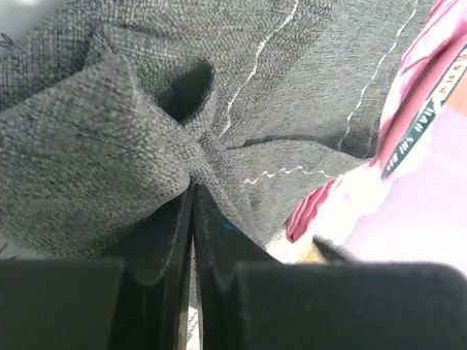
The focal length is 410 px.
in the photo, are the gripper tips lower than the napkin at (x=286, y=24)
Yes.
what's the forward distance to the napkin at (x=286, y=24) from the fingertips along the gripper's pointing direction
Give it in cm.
2.6 centimetres ahead.
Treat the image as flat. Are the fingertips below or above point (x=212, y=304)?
In the image, the fingertips are above point (x=212, y=304).
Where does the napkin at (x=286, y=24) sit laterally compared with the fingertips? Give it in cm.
My estimate is 2.9 centimetres to the right.
